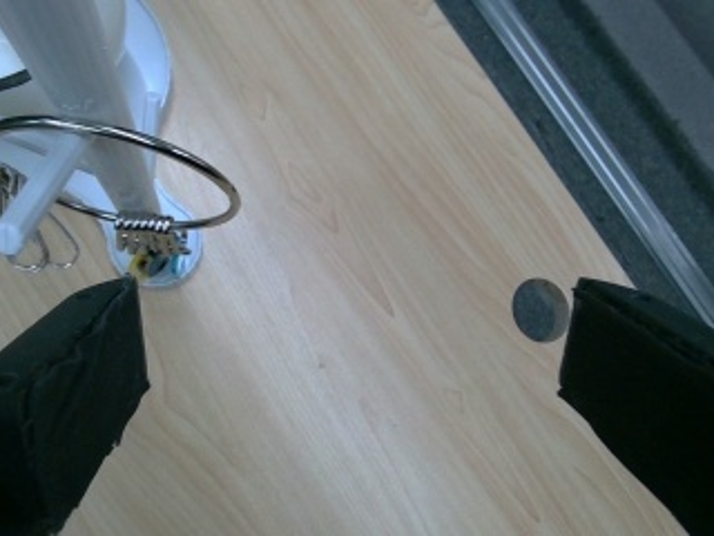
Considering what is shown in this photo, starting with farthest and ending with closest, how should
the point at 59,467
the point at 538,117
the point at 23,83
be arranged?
the point at 538,117 → the point at 23,83 → the point at 59,467

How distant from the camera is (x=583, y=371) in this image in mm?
91

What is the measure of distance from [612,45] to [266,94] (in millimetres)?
1230

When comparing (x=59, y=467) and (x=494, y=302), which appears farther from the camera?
(x=494, y=302)

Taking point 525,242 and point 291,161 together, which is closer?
point 291,161

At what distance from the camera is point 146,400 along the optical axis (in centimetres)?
29.0

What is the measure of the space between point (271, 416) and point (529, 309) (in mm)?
212

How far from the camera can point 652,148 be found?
1257mm

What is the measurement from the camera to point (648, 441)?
0.254 feet

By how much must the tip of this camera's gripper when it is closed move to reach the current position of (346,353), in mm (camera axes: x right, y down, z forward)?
(-6, 52, 221)

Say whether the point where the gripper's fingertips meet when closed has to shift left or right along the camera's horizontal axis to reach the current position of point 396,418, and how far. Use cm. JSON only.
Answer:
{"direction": "right", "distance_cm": 2.8}

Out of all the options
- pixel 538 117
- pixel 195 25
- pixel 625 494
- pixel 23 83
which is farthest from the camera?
pixel 538 117

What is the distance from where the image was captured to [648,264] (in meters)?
1.19

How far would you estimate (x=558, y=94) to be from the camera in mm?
1215

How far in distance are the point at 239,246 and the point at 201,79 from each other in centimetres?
12.7

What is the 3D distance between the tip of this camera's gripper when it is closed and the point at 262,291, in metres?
0.22

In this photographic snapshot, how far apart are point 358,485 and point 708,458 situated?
0.28 metres

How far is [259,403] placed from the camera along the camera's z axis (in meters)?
0.31

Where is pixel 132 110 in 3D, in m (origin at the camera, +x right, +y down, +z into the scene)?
(-0.152, -0.107, 0.316)

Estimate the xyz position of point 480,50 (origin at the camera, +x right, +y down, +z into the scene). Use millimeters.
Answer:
(292, -520, 1187)

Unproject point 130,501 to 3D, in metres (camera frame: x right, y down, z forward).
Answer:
(-0.135, 0.140, 0.277)

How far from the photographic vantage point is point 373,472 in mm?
325

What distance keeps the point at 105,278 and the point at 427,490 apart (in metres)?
0.26

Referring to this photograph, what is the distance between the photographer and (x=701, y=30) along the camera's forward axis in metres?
1.37

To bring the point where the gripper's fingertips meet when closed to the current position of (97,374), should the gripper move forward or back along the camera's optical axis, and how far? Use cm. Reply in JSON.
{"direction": "back", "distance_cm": 4.2}

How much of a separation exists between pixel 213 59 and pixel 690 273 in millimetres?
1257
